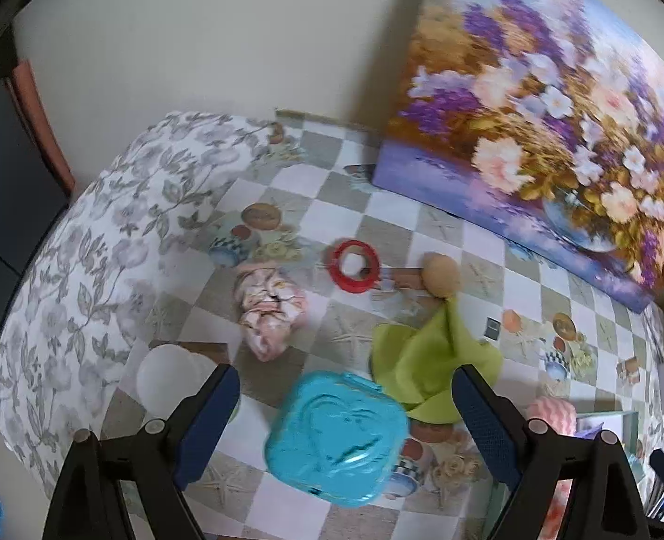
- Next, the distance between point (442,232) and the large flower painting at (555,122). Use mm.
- 217 mm
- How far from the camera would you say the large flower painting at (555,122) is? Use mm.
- 232 mm
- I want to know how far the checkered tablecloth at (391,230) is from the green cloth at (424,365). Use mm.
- 170 mm
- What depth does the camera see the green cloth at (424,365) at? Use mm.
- 250 mm
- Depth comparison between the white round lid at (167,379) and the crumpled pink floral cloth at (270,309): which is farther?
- the crumpled pink floral cloth
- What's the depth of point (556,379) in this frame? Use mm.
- 257 mm
